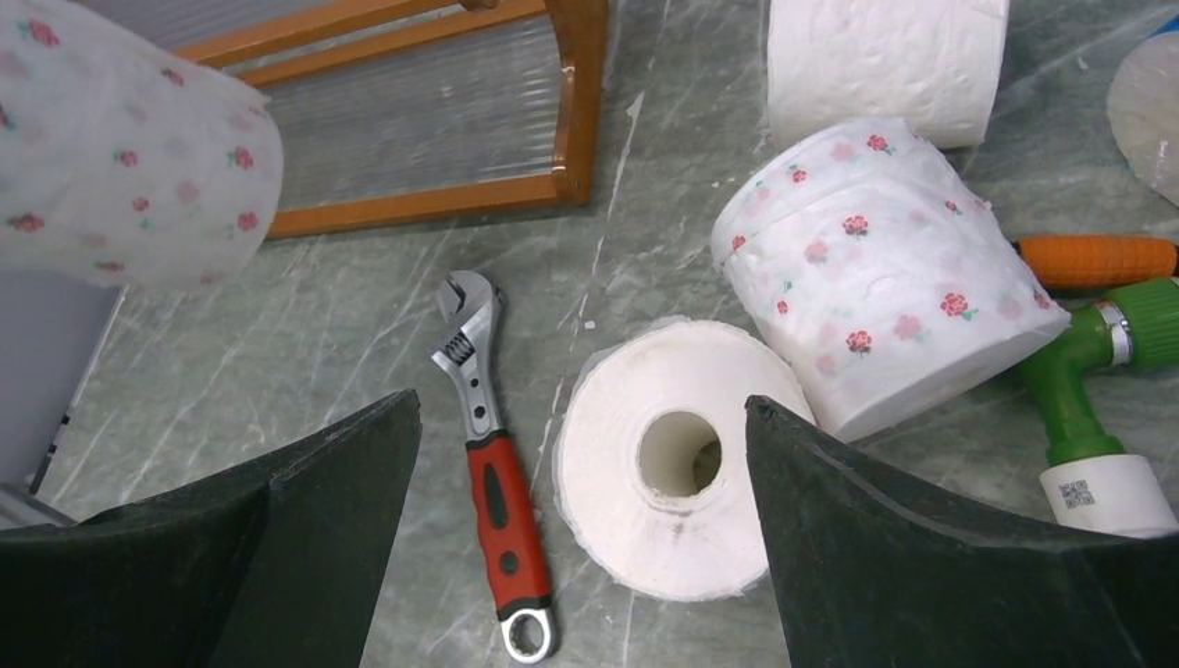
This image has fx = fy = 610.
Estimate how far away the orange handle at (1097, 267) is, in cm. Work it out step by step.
True span ≈ 2.5 cm
Edge pixels: (1097, 235), (1097, 288)
Span in the image = 288 − 235 = 53 px
Depth = focal length × true span / span in the image = 610 × 2.5 / 53 = 28.8 cm
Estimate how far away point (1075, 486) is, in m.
0.24
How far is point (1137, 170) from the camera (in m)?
0.29
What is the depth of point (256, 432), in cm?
48.0
